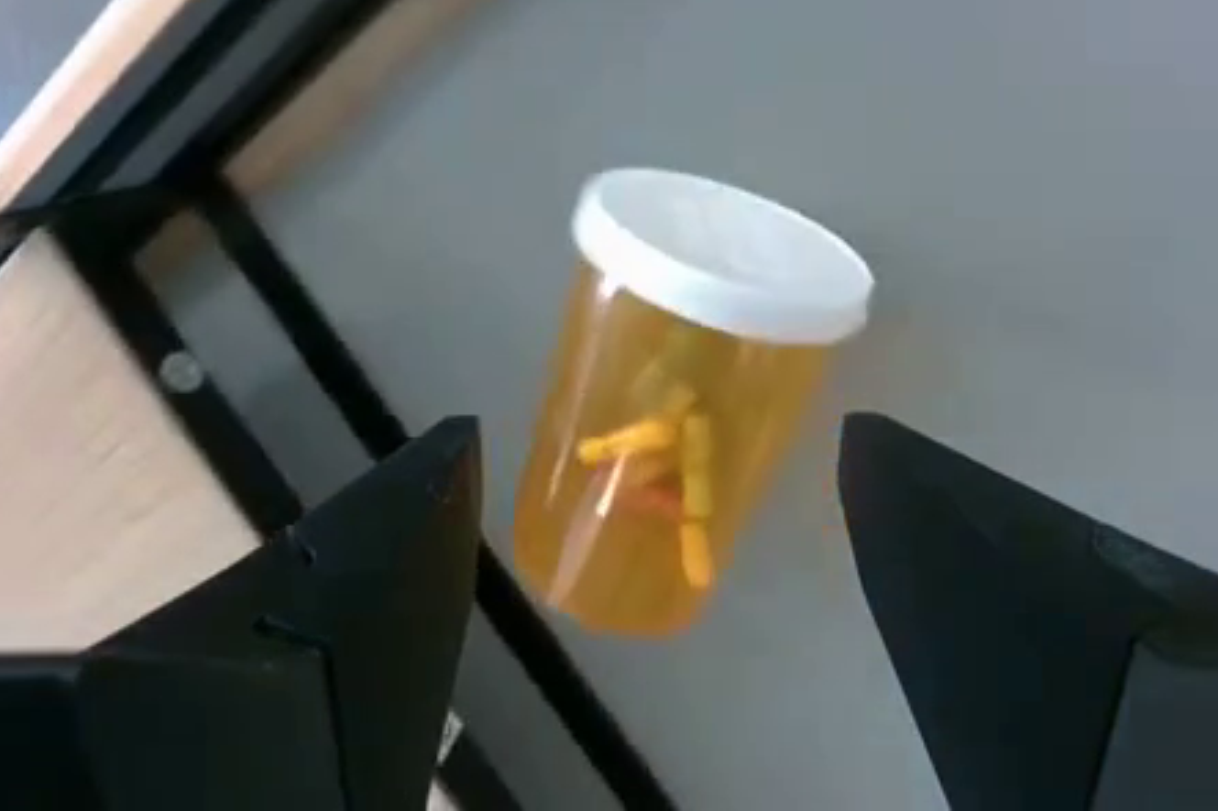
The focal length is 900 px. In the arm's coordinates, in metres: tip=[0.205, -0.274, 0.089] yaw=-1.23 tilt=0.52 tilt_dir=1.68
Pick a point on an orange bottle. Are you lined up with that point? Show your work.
Orange bottle: pixel (680, 405)
Where the gripper would land: (737, 418)
Gap right in the image ≈ -0.007 m
Gap up in the image ≈ 0.002 m
Image right, in the arm's axes = (cos(yaw), sin(yaw)) = (cos(-1.23), sin(-1.23)) = (0.334, -0.942)
Image up, in the arm's axes = (-sin(yaw), cos(yaw)) = (0.942, 0.334)
Move = gap right * image right + gap up * image up = -0.007 * (0.334, -0.942) + 0.002 * (0.942, 0.334) = (0.000, 0.007) m
New position = tip + move = (0.205, -0.274) + (0.000, 0.007) = (0.205, -0.267) m
Length of the move = sqrt(0.000^2 + 0.007^2) = 0.007 m
Lined up (within 0.02 m)? 0.007 < 0.02, so yes
